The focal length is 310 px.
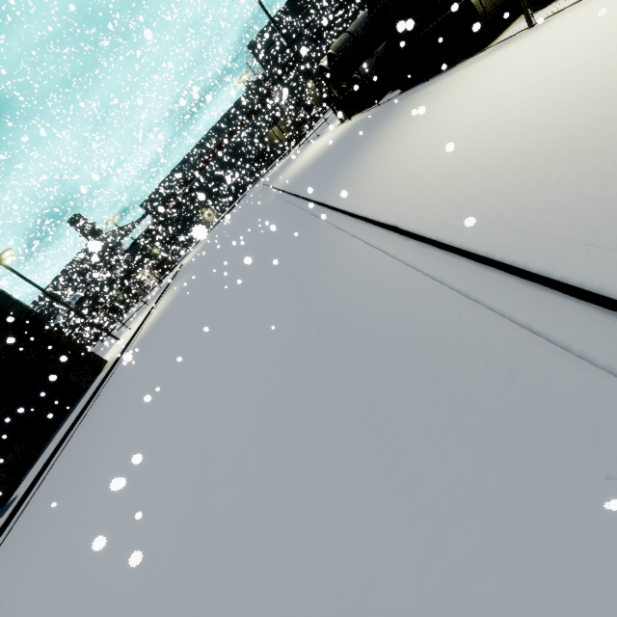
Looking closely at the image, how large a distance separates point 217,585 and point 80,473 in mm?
8662

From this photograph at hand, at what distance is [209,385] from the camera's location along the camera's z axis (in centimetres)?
682

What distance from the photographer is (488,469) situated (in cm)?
218

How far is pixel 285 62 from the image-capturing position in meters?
51.5

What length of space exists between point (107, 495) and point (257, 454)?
4.99 m

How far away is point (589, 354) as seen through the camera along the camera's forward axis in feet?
7.07

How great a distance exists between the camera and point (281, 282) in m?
8.11

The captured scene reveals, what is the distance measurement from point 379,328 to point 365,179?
5.53 metres

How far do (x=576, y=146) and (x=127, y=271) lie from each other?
67431 mm

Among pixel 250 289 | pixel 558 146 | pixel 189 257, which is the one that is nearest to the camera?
pixel 558 146

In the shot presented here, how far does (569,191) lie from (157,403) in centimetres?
952

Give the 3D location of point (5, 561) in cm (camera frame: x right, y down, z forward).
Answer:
(-835, 697, 849)

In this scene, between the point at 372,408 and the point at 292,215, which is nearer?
the point at 372,408

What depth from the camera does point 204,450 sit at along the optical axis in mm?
5062

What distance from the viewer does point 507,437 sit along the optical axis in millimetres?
2234

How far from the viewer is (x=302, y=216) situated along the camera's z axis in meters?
11.8

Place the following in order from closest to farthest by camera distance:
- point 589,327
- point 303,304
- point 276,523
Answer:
1. point 589,327
2. point 276,523
3. point 303,304

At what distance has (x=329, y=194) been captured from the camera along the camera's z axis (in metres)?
9.95

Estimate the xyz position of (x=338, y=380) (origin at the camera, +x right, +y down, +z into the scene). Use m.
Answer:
(0.39, 0.92, 3.93)

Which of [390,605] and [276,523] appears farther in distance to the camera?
[276,523]

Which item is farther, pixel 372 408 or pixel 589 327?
pixel 372 408

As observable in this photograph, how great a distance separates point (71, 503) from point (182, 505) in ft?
19.2

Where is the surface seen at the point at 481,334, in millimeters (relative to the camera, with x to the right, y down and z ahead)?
(1652, 244, 2945)
